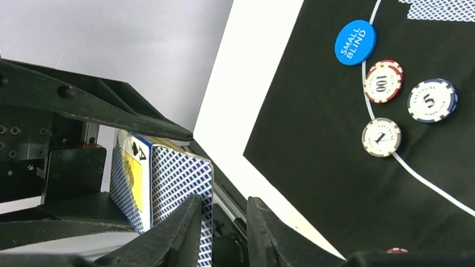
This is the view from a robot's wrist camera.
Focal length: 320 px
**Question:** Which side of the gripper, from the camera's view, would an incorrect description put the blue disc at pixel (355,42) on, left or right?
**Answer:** left

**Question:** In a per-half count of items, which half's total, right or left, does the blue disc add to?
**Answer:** right

